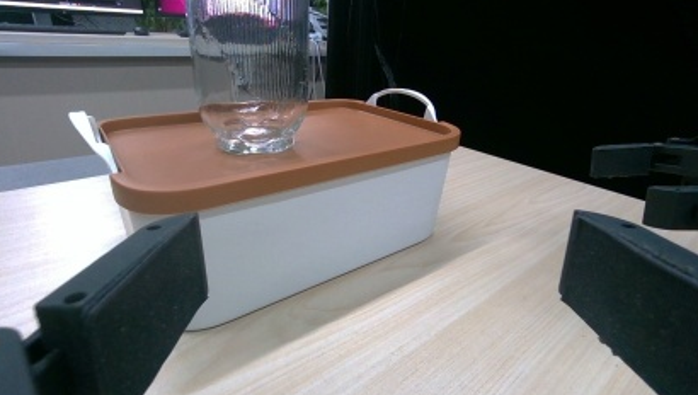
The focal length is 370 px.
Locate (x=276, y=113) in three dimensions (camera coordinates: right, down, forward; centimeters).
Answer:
(-4.9, -5.7, 24.9)

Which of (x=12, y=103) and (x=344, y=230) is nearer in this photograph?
(x=344, y=230)

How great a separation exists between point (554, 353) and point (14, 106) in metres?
1.630

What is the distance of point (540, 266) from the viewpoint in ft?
1.011

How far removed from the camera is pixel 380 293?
0.268 m

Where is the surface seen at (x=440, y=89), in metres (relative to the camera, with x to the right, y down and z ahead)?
(0.331, -0.393, 1.336)

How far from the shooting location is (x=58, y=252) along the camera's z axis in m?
0.295

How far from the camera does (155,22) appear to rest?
1675mm

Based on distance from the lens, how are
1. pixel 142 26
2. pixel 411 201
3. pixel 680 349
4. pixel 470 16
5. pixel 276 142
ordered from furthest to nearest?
pixel 142 26 → pixel 470 16 → pixel 411 201 → pixel 276 142 → pixel 680 349

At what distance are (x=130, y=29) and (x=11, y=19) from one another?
1.298ft

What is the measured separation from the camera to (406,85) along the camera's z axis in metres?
1.455

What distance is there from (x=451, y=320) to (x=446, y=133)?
154 mm

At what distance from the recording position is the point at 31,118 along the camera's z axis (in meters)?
1.257

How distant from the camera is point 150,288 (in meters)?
0.070

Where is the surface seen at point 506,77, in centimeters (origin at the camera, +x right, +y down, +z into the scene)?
(48.6, -37.0, 112.9)

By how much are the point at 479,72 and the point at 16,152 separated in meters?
1.591

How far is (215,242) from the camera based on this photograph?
0.669 feet

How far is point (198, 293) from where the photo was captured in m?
0.091

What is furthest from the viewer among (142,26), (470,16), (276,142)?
(142,26)

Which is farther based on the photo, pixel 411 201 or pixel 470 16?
pixel 470 16

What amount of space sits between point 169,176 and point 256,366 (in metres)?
0.118

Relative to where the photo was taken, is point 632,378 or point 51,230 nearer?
point 632,378

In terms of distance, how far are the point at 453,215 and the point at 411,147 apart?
15.0cm
